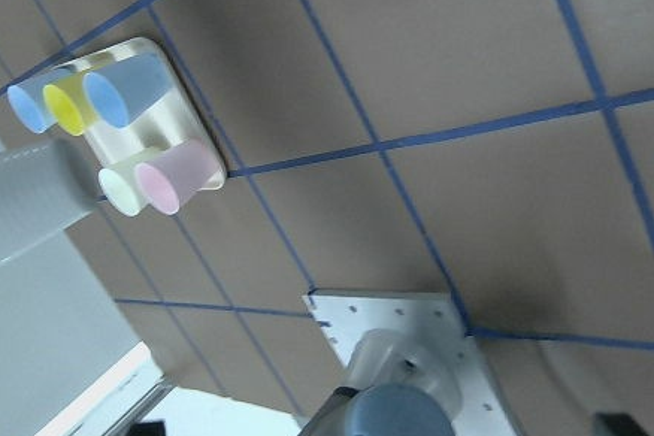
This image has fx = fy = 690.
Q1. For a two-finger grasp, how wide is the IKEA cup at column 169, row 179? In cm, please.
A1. About 6.5 centimeters

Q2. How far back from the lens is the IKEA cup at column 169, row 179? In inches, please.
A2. About 33.2 inches

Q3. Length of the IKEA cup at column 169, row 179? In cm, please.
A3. About 9.8 centimeters

